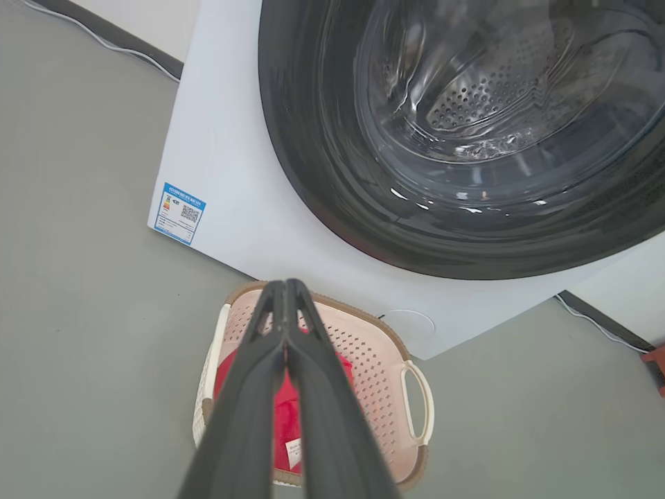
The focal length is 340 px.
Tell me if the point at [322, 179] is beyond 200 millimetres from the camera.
Yes
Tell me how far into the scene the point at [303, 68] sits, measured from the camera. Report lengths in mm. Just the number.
384
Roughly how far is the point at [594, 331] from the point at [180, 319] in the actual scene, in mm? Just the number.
1601
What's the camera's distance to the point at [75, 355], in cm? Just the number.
42.2
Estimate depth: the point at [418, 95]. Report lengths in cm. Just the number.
44.3
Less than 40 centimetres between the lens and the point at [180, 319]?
No
